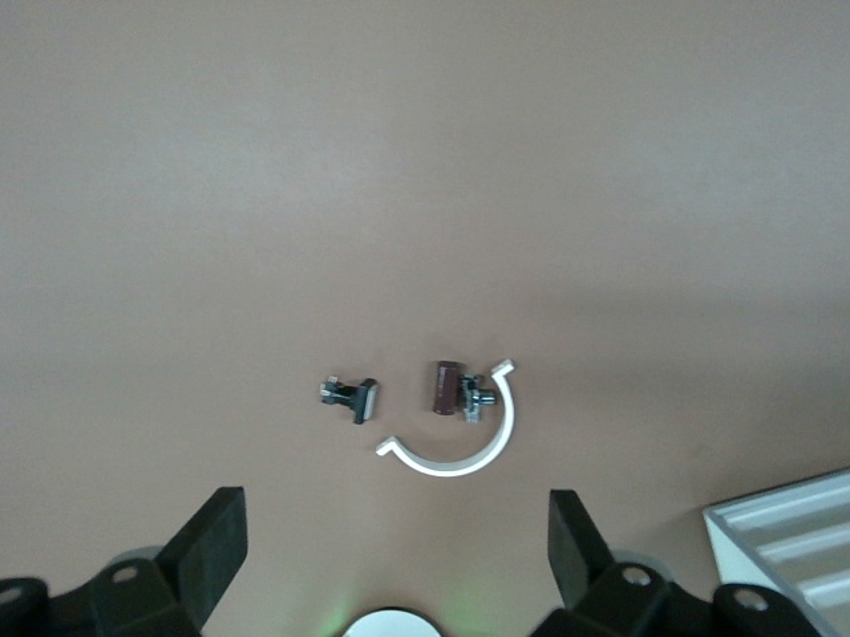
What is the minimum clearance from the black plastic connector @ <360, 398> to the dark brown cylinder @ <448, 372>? about 3 inches
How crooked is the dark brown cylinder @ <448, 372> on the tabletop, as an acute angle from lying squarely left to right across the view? about 90°
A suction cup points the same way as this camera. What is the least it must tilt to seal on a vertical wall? about 79°
